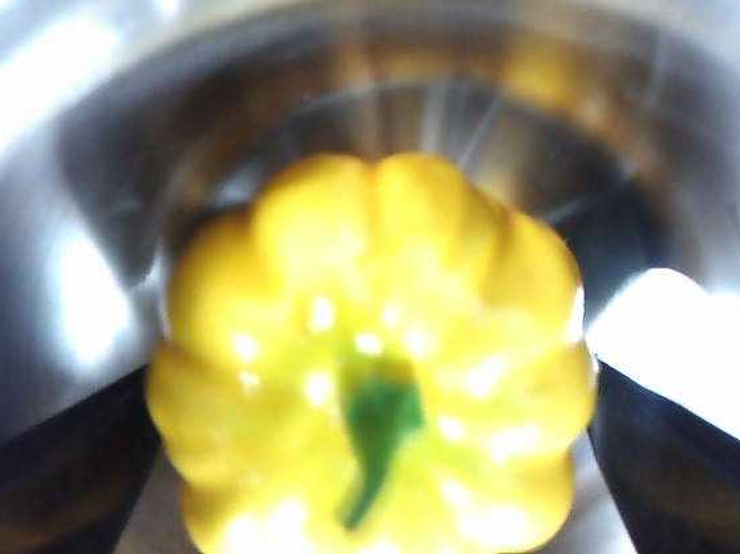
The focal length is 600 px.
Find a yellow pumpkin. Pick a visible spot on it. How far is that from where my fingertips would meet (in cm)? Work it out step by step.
Where the fingertips would meet: pixel (379, 377), depth ≈ 12.3 cm
Yellow pumpkin: pixel (377, 315), depth ≈ 8.5 cm
Ahead = object depth - fingertip depth = 8.5 - 12.3 = -3.8 cm
Right of the fingertips ≈ -0.1 cm
Down from the fingertips ≈ -1.8 cm
Distance = √(ahead² + right² + down²) = √((-3.8)² + (-0.1)² + (-1.8)²) = 4.2 cm
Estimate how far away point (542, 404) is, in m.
0.088
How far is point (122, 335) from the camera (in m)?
0.152
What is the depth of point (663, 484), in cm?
9.2
